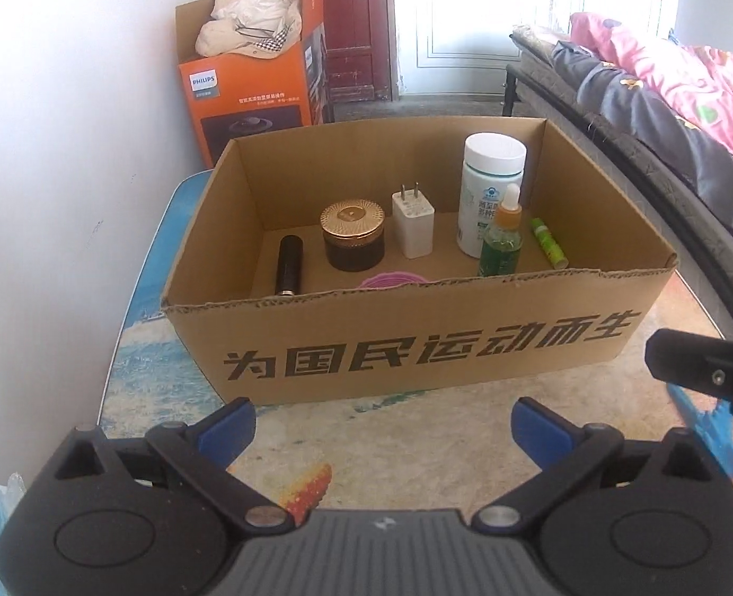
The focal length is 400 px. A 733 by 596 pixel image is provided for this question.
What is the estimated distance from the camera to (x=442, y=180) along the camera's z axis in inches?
15.11

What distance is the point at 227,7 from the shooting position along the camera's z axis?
1.056 metres

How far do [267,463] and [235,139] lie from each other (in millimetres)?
277

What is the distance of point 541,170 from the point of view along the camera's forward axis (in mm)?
367

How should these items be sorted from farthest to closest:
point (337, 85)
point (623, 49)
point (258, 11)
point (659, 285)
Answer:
point (337, 85) → point (258, 11) → point (623, 49) → point (659, 285)

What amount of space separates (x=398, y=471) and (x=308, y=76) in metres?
1.228

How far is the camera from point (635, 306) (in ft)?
0.713

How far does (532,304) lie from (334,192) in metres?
0.246

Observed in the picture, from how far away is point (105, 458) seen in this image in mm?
70

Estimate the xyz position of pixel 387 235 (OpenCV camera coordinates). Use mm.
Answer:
(20, -63, 392)

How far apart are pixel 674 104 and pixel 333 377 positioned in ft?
2.846

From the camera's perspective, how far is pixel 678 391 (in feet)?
0.805

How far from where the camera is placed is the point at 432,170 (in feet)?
1.232

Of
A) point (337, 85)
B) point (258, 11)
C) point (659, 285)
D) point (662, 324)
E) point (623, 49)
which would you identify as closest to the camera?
point (659, 285)

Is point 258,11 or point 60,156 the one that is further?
point 258,11

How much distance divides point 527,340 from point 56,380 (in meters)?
0.888

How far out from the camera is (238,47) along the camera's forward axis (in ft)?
3.295

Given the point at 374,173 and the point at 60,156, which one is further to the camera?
the point at 60,156

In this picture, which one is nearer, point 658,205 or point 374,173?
point 374,173

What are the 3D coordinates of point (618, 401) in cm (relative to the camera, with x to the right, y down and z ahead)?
(19.1, 7.8, 24.9)

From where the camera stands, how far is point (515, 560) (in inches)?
1.83

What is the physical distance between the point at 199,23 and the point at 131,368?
1.270 m

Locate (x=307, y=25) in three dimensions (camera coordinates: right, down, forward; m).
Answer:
(-0.197, -0.867, 1.030)
